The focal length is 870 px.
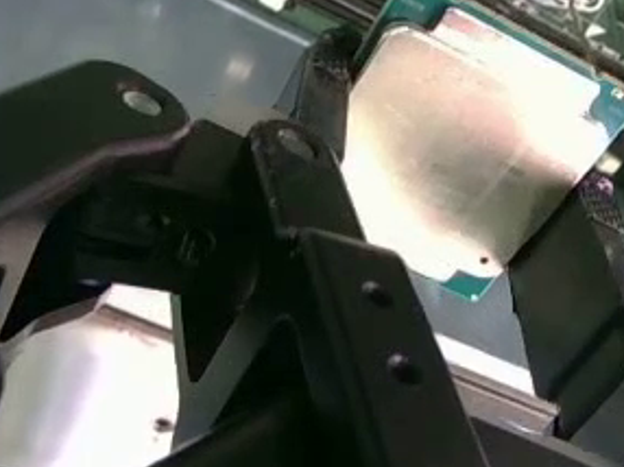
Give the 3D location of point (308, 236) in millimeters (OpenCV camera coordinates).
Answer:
(0, 0, 92)

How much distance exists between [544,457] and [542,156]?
0.07 metres

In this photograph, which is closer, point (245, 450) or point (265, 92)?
point (245, 450)

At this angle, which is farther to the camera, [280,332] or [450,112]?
[450,112]

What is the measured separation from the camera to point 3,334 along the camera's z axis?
0.333 feet

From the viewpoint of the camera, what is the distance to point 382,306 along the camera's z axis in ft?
0.29

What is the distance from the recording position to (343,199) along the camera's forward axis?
107 mm

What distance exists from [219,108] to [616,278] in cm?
16.8

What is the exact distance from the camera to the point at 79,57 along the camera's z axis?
0.846ft

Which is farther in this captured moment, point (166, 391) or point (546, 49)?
point (166, 391)

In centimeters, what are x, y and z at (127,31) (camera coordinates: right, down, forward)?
(-5.9, -6.5, 28.1)

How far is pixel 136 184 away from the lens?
4.07 inches

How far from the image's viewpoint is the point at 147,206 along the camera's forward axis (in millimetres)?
106

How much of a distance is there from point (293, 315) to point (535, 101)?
0.229 feet

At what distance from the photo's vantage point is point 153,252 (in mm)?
109

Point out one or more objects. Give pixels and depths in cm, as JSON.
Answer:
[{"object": "flat silver-grey square cpu", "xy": [498, 121], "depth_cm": 13.9}]

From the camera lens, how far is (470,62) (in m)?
0.14

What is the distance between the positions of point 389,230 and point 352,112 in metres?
0.03
